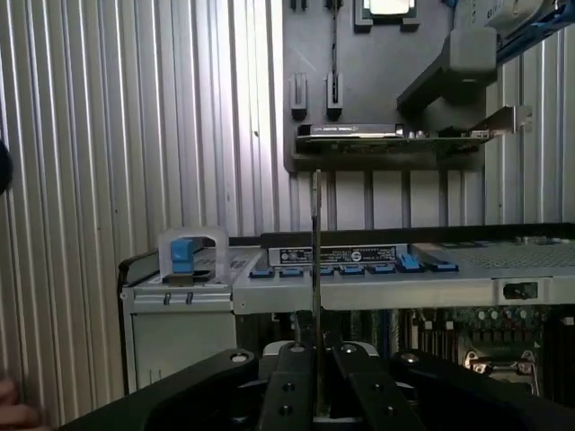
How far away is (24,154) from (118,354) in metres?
0.246

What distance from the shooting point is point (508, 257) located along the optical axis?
0.270 metres

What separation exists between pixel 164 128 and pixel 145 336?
0.237 metres

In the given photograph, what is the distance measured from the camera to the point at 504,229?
35.6 cm

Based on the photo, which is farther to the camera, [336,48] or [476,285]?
[336,48]

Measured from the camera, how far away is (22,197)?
0.392 m

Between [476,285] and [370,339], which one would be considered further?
[370,339]

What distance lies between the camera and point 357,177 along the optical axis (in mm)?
376

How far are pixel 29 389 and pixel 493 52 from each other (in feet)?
1.824

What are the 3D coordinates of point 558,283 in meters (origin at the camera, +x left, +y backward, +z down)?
(-0.160, -0.206, 0.038)

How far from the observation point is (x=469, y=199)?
1.219ft

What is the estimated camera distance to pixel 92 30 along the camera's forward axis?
1.242 feet

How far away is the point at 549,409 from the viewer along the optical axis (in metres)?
0.075

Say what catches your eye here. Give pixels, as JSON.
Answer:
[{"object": "ram", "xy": [316, 241]}]

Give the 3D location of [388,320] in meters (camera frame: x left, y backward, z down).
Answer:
(-0.105, -0.363, 0.104)

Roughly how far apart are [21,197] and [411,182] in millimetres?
430

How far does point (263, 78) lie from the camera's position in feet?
1.226

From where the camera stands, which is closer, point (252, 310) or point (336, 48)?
point (252, 310)
